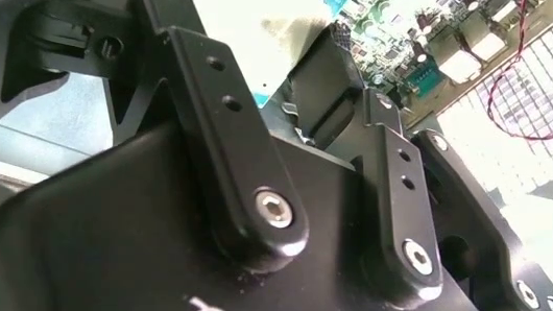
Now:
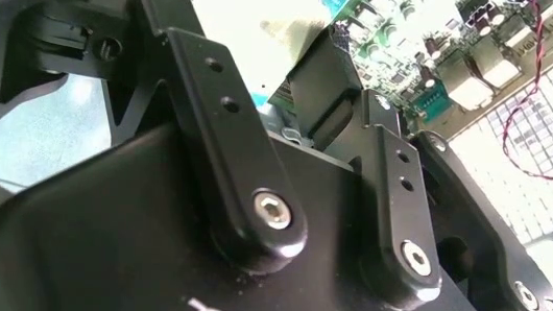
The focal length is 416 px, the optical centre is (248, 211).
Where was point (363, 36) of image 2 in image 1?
[358, 12]
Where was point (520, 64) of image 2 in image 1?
[506, 38]
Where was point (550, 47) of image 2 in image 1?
[533, 20]
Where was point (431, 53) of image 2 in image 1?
[422, 29]
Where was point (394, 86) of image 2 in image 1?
[389, 62]
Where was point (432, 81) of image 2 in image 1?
[424, 57]
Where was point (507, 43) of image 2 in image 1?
[494, 17]
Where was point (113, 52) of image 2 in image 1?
moved
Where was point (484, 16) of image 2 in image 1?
out of view
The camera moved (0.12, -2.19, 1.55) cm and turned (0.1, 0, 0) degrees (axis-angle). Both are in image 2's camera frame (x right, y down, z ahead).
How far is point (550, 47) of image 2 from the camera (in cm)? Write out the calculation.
Match in image 1: (533, 20)
Lens distortion: small
Without the rotation = (533, 20) rotated by (-0.1, 0, 0) degrees = (533, 21)
Parallax in y = 21 - 47 = -26 px
Pixels from centre = 21 - 211 = -190 px
Depth = (focal length * move down - pixels from centre * move ahead) / parallax = (416 * (-2.19) - (-190) * 1.55) / (-26) = (-911.04 - (-294.5)) / (-26) = -616.54 / (-26) = 23.7 cm
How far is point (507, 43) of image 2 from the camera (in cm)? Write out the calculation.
Match in image 1: (494, 17)
Lens distortion: small
Without the rotation = (494, 17) rotated by (-0.1, 0, 0) degrees = (494, 18)
Parallax in y = 18 - 43 = -25 px
Pixels from centre = 18 - 211 = -193 px
Depth = (focal length * move down - pixels from centre * move ahead) / parallax = (416 * (-2.19) - (-193) * 1.55) / (-25) = (-911.04 - (-299.15)) / (-25) = -611.89 / (-25) = 24.5 cm
